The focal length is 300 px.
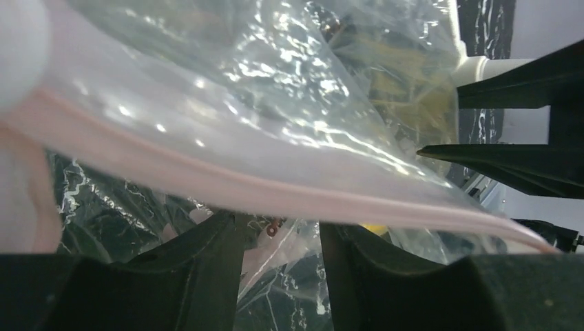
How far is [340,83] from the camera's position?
0.231 metres

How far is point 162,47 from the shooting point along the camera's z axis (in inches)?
5.96

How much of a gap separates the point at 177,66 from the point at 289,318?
0.217 m

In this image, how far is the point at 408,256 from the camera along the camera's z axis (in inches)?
3.09

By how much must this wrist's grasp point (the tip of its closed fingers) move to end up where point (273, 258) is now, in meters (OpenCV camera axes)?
(-0.008, 0.050, 0.076)

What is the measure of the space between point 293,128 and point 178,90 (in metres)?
0.079

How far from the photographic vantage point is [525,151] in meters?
0.150

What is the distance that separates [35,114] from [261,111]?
114mm

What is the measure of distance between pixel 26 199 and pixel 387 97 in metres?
0.249

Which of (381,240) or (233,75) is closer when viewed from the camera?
(381,240)

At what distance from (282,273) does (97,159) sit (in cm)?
15.9

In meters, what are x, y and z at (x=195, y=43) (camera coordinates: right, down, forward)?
(-0.050, -0.068, 0.161)

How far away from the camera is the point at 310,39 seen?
20.9 cm

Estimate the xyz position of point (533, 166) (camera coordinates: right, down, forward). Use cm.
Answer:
(12.4, -0.1, 14.8)

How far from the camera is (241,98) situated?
18.3cm

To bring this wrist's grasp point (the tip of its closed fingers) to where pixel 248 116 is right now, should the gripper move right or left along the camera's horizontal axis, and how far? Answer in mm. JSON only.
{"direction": "left", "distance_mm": 22}

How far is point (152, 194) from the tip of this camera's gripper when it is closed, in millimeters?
70

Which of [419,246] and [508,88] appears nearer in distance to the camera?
[508,88]

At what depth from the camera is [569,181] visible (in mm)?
139

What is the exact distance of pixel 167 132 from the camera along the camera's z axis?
155 millimetres

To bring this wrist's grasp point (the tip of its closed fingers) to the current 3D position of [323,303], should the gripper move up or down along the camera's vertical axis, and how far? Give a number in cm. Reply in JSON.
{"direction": "down", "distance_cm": 11.2}

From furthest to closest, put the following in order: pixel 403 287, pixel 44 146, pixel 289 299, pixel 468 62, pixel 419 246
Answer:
pixel 419 246, pixel 468 62, pixel 289 299, pixel 44 146, pixel 403 287

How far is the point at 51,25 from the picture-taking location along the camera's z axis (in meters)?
0.119

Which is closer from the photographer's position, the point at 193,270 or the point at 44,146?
the point at 193,270

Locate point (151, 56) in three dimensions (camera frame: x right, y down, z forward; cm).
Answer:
(-6.8, -5.6, 14.9)

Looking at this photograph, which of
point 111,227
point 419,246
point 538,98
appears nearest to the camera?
point 111,227

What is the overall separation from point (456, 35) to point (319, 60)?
21.1 cm
